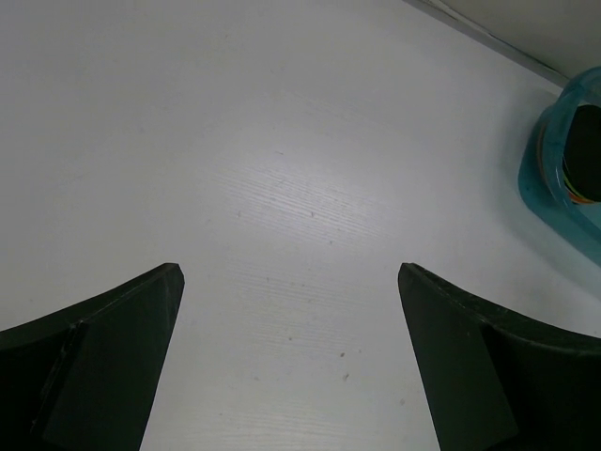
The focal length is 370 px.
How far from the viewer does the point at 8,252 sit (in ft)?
1.097

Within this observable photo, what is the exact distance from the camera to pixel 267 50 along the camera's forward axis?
43.6 cm

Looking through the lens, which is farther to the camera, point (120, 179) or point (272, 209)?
point (272, 209)

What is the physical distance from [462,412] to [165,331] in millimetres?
100

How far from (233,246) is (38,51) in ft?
0.882

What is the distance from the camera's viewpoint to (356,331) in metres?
0.451

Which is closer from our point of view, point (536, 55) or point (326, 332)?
point (326, 332)

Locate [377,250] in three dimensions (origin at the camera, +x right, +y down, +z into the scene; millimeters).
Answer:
(94, 25, 469)

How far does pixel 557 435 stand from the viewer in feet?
0.208

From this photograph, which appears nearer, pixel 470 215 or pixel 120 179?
pixel 120 179

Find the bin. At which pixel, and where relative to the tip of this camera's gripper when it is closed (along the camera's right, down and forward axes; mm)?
(555,178), offset (339, -85, 331)

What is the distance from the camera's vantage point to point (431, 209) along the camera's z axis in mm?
503

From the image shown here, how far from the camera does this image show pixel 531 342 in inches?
2.70

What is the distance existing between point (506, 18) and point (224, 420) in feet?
2.180

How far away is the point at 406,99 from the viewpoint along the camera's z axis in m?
0.500

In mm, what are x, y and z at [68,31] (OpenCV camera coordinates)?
(-235, -199, 364)

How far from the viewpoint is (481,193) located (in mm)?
536

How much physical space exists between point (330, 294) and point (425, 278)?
32.6 cm
